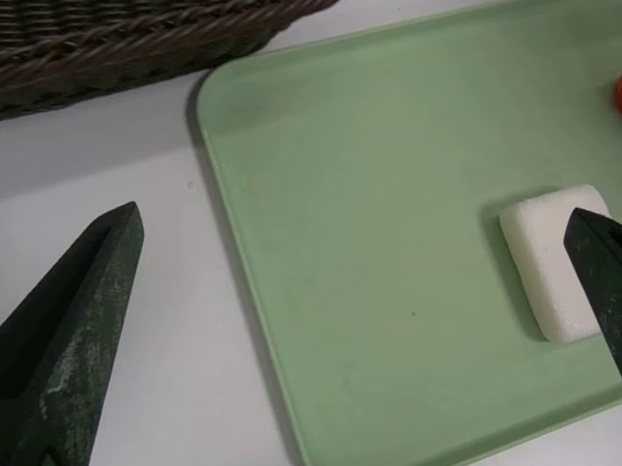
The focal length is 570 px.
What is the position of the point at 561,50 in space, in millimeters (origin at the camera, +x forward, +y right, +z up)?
(398, 175, 127)

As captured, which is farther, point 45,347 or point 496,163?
point 496,163

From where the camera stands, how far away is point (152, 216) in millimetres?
336

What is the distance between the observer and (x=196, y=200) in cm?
34.1

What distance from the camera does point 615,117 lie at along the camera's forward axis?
388 millimetres

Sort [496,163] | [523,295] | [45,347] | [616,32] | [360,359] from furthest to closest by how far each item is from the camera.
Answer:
[616,32]
[496,163]
[523,295]
[360,359]
[45,347]

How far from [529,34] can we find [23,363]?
15.93 inches

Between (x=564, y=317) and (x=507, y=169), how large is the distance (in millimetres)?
103

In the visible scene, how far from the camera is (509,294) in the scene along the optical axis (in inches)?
13.58

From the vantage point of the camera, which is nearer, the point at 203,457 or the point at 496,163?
the point at 203,457

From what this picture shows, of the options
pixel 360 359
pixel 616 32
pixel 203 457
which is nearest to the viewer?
pixel 203 457

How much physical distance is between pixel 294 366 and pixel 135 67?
0.189 metres

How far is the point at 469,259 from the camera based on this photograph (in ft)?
1.142

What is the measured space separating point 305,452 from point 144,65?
0.752ft

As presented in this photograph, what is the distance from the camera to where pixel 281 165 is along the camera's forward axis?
351mm

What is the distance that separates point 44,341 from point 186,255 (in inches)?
9.79

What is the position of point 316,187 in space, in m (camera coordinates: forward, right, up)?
(0.350, 0.003, 0.028)

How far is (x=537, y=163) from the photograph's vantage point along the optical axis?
1.218 ft

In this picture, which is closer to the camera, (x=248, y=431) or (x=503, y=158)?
(x=248, y=431)

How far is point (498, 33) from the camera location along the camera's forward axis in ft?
1.300

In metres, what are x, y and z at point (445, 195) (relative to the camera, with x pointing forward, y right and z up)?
(0.358, 0.084, 0.023)

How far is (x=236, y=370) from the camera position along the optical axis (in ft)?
1.038

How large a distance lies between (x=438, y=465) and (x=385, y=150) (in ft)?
0.619
